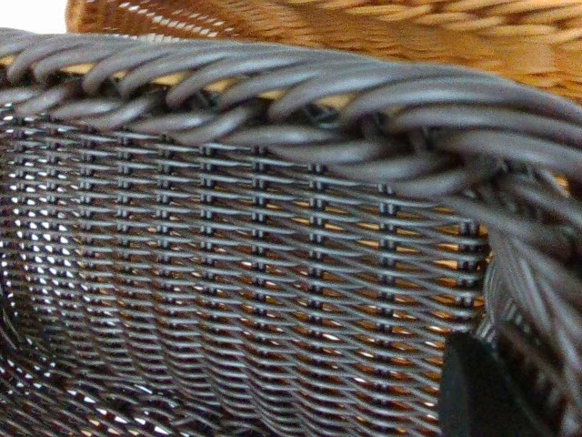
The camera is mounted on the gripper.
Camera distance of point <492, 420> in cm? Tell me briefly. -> It's roughly 8.9 centimeters from the lens.
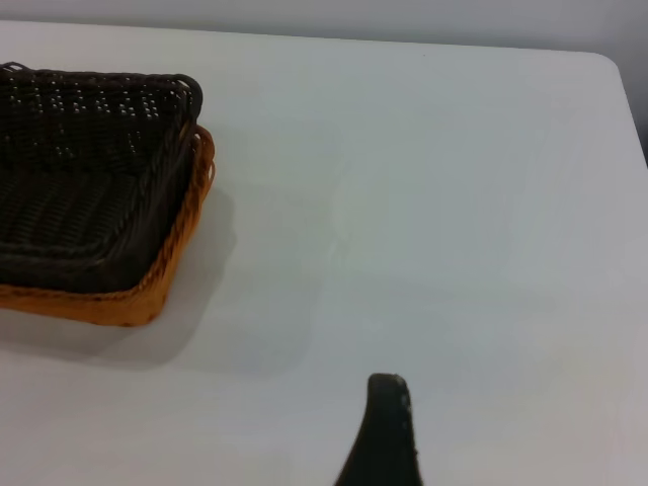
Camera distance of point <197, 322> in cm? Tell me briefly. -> It's roughly 52.0 centimeters from the lens.
